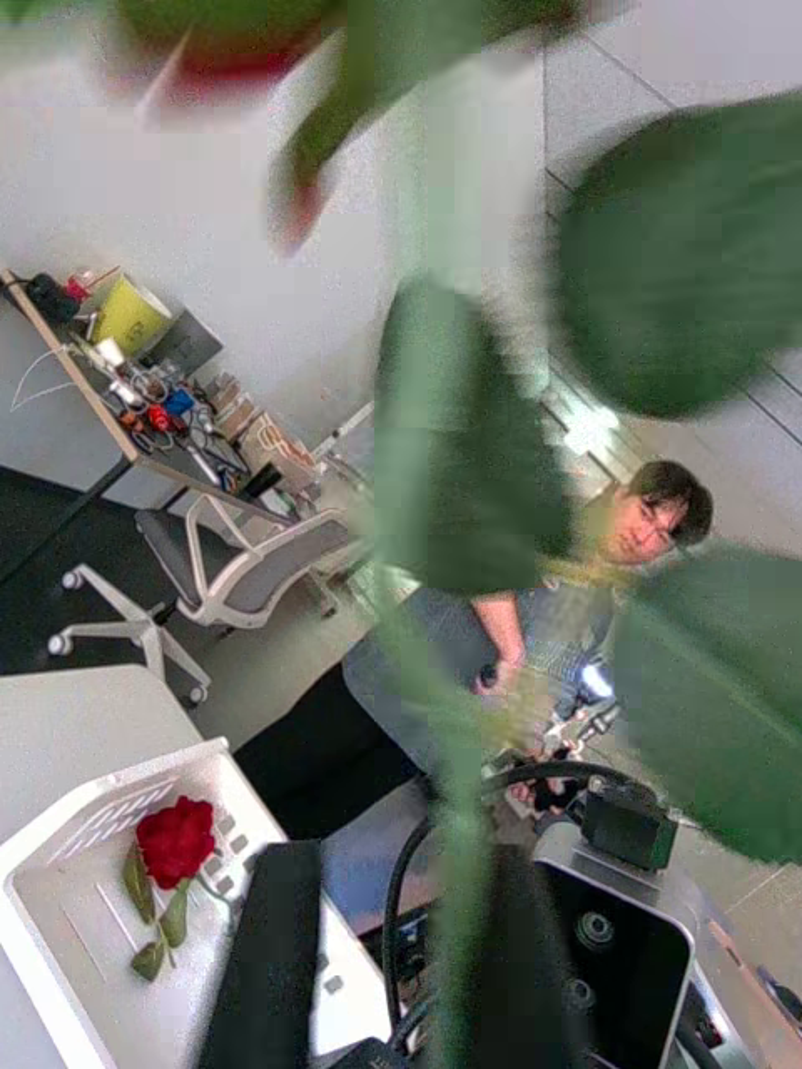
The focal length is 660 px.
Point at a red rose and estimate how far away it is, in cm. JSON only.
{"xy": [174, 844], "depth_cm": 65.3}
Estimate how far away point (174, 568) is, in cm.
212.0
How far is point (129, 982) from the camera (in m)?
0.560
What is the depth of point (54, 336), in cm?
185.4
